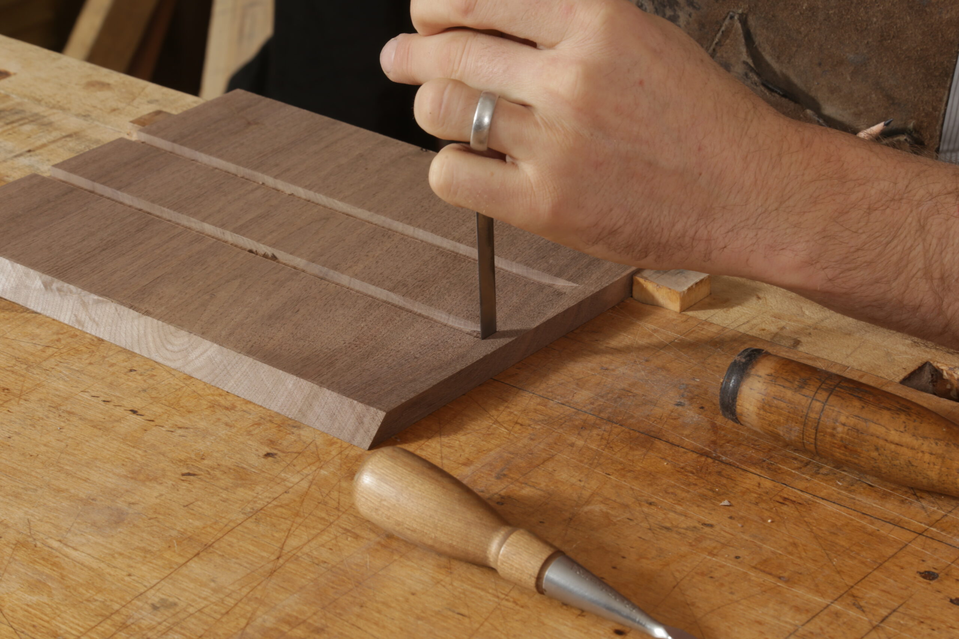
What's the depth of the small wooden offcut block near (670, 288) in this frame? Round it. Answer in a sentence.
Answer: The estimated depth of the small wooden offcut block near (670, 288) from the camera is 66 cm.
Determine whether the wooden chisel handle near (445, 516) is positioned at a distance of less than 80 cm from the camera. Answer yes or no.
Answer: Yes
Can you tell how far the silver ring is from the camera? Round it. Answer in a sentence.
Answer: The range from the camera to the silver ring is 56 cm.
Please tell me the depth of pixel (932, 451) as seen from the camera. Round it. Tell me briefly.
Answer: The camera sees pixel (932, 451) at a depth of 55 cm.
How far is pixel (639, 492) from me, looking through this camera? Round it. Answer in a sentence.
Answer: In this image, the depth of pixel (639, 492) is roughly 56 cm.
From where this photo was taken, how far away is pixel (927, 311)? Round it. Tell me briefly.
Answer: The distance between the lens and pixel (927, 311) is 61 cm.
